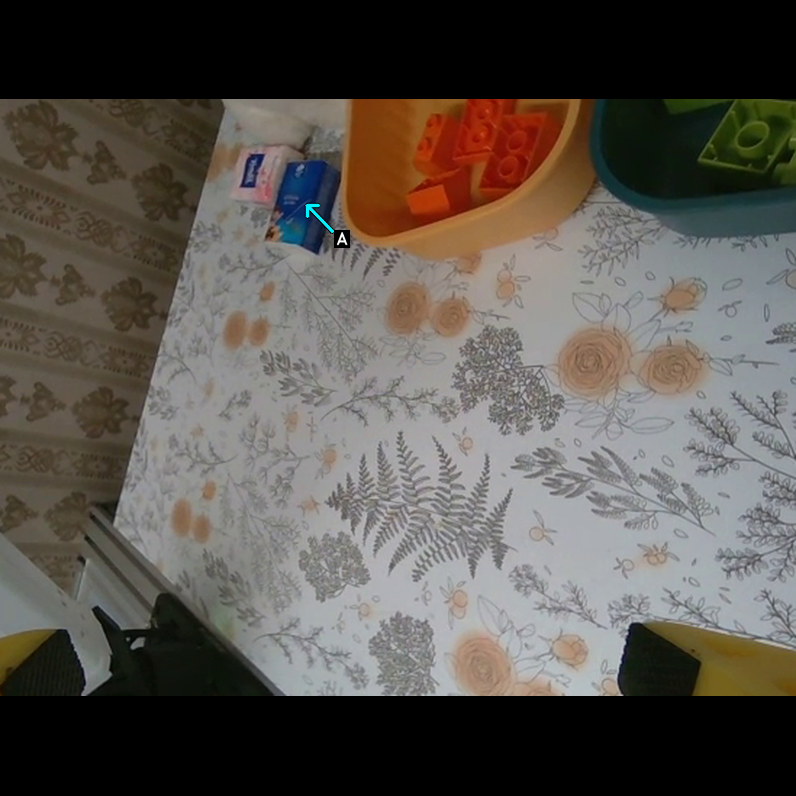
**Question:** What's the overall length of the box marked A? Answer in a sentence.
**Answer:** The estimate for the length of the box marked A is 0.073 m.

